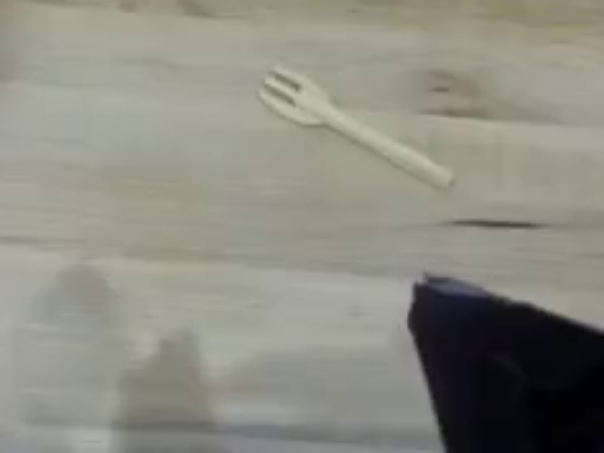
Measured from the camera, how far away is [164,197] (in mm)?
490

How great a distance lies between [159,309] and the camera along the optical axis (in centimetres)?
48.0

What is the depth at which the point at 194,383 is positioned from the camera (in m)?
0.476

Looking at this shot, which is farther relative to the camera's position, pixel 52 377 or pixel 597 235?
pixel 597 235

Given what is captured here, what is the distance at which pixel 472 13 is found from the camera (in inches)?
20.99

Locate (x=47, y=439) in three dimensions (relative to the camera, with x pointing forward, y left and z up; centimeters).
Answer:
(46.1, 12.9, -10.8)

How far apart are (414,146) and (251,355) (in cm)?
14.4

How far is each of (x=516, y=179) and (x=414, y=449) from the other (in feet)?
0.509

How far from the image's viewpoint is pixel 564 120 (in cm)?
53.1

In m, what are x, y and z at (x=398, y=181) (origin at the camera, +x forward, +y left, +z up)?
(0.510, -0.051, 0.024)

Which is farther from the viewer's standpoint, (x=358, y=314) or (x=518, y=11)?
(x=518, y=11)

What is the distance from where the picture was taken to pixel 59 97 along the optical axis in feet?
1.612

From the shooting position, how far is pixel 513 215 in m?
0.517

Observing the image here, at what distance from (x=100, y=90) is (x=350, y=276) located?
0.547ft

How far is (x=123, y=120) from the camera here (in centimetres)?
49.4

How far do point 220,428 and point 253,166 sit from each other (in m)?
0.139

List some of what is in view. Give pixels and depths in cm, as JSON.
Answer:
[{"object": "fork", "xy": [358, 128], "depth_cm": 50.8}]
